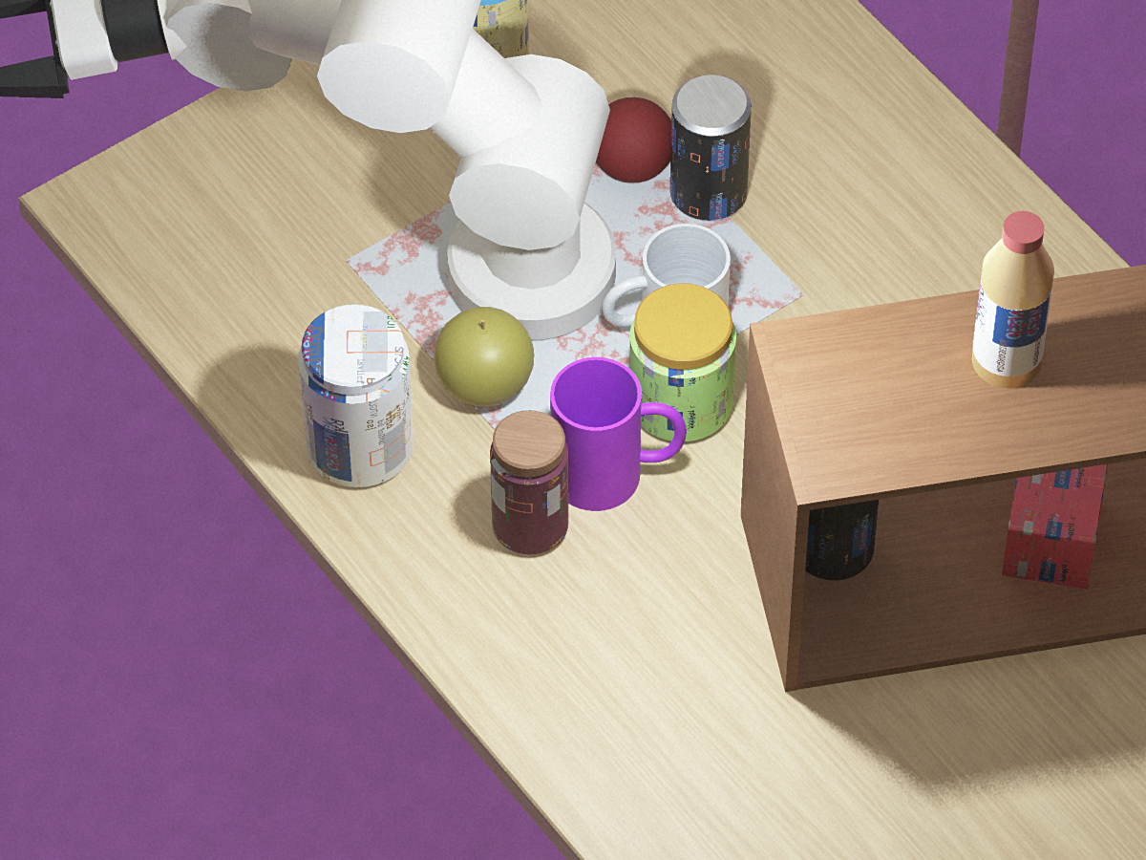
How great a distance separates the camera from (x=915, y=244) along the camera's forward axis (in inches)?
148.56

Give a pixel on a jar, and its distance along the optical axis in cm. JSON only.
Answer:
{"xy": [685, 358], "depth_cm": 356.1}

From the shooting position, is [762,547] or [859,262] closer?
[762,547]

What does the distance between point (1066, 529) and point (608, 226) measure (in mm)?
495

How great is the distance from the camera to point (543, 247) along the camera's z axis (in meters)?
3.622

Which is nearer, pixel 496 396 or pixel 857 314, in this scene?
pixel 857 314

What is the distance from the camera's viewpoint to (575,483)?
358.9cm

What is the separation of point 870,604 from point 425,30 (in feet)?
1.890

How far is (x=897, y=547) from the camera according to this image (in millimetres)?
3580

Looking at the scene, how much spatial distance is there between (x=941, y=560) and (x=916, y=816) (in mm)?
235

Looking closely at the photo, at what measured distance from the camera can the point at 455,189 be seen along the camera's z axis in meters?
3.586

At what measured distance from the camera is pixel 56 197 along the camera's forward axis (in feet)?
12.485

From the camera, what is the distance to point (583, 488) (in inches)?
141.34

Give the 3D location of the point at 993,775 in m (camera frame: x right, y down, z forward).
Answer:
(0.327, 0.268, 3.466)

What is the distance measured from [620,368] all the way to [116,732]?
1.063 m

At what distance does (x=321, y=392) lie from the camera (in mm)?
3531

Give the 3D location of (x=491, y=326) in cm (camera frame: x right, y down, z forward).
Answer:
(-6.6, -8.4, 362.7)
